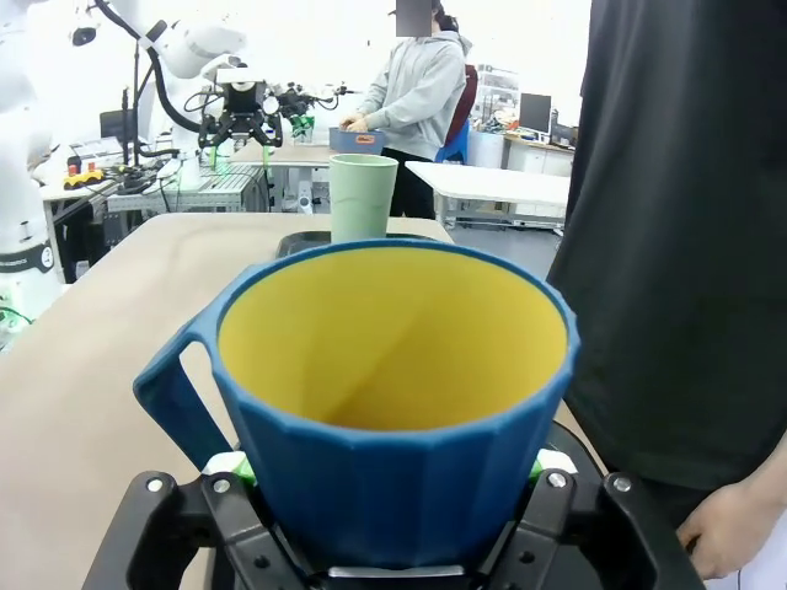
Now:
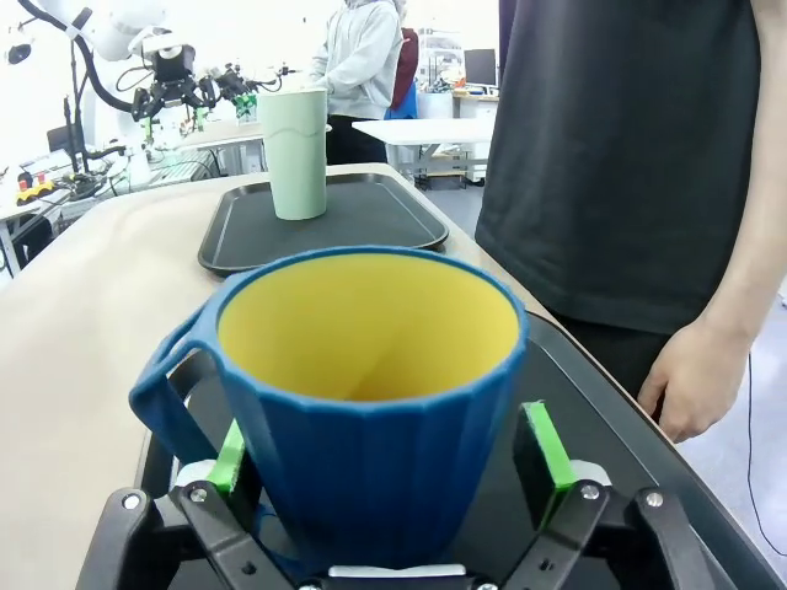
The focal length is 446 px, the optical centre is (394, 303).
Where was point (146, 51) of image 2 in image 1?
[220, 81]
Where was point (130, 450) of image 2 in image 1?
hidden
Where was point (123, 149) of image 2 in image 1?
[177, 152]
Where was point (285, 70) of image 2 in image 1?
[343, 90]
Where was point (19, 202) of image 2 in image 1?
[66, 186]
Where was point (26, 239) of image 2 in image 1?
[67, 221]
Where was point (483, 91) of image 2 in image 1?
[535, 137]
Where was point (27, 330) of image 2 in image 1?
[85, 357]
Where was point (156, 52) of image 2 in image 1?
[229, 83]
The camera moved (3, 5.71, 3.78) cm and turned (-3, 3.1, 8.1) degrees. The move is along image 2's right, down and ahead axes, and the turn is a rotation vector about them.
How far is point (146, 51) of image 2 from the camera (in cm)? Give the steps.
Match in image 1: (220, 81)
Lens distortion: too large to triangulate
Depth ≈ 55.9 cm
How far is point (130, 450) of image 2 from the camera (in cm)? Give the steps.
Match in image 1: hidden, so can't triangulate
Depth ≈ 21.9 cm
